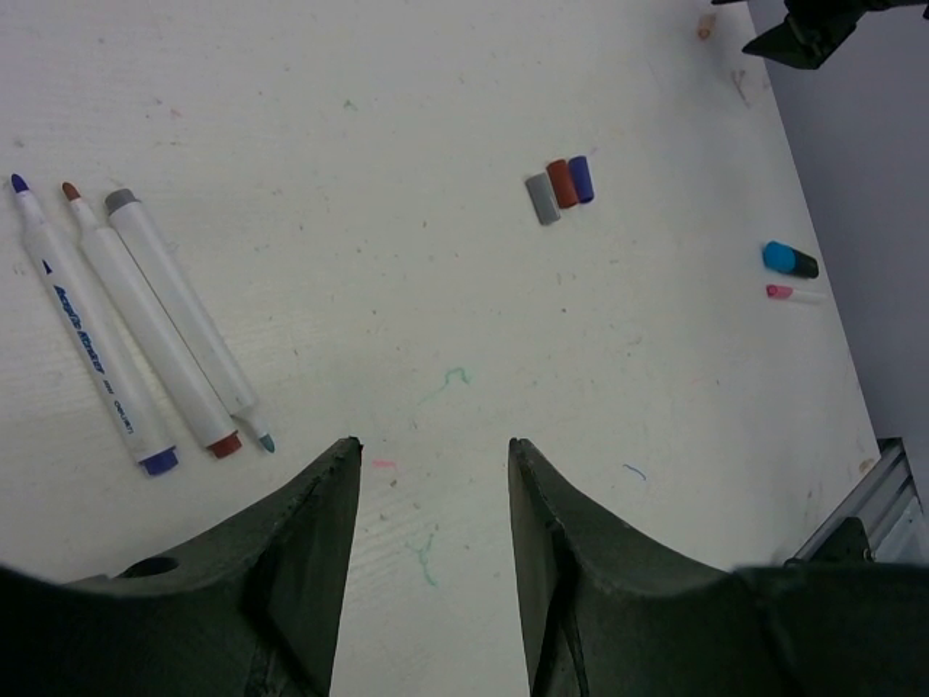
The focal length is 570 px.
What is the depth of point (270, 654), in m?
0.07
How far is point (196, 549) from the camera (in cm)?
7.8
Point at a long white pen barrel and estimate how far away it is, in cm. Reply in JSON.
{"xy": [79, 301], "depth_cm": 19.4}
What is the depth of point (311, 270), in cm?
25.5
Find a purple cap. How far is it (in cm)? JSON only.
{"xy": [163, 461], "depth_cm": 20.0}
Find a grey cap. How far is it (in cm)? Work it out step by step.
Location: (540, 189)
Edge pixels: (535, 176), (552, 223)
Apparent size = sqrt((552 - 535)**2 + (223 - 176)**2) = 50 px
Physical size ~ 3.1 cm
Distance from the camera = focal length * physical size / apparent size = 570 * 3.1 / 50 = 35.3 cm
